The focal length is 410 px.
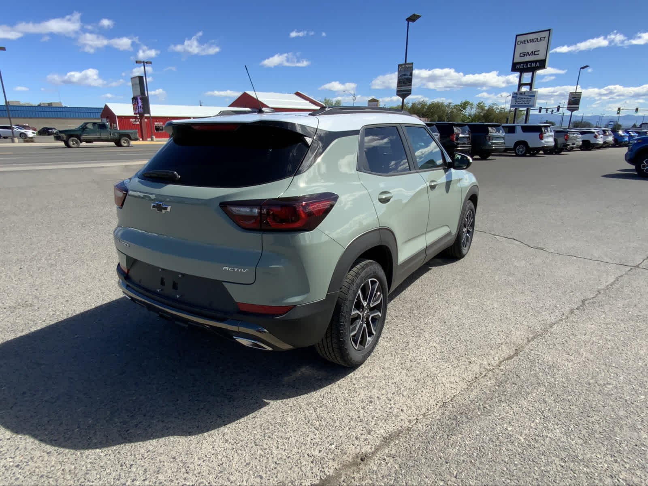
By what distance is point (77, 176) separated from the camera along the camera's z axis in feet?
39.5

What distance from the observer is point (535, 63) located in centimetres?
4216

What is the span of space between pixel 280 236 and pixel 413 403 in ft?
4.51

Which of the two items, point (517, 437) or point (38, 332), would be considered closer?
point (517, 437)

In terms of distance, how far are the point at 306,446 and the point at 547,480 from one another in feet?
4.03

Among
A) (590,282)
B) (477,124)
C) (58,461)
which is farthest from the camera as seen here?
(477,124)

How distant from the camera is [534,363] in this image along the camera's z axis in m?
3.09

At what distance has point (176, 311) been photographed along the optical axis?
259 cm

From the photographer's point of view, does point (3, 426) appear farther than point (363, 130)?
No

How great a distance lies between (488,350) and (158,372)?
8.16ft

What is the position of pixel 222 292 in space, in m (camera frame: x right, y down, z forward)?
(-0.59, 0.29, 2.43)

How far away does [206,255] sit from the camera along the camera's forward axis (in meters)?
2.43

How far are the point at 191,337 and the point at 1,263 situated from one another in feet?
10.3

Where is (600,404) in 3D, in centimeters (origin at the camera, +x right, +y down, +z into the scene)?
(175, 102, 262)

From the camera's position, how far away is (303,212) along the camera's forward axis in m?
2.32

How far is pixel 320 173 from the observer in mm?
2559

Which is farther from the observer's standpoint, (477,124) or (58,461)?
(477,124)

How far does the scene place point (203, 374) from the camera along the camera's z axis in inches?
115

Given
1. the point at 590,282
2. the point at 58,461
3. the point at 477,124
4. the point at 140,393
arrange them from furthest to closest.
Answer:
1. the point at 477,124
2. the point at 590,282
3. the point at 140,393
4. the point at 58,461

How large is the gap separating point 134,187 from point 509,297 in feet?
12.0

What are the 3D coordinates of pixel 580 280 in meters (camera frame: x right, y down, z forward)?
(2.96, 0.43, 4.79)

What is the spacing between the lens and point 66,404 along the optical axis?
2570 mm

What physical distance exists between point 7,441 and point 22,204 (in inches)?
286
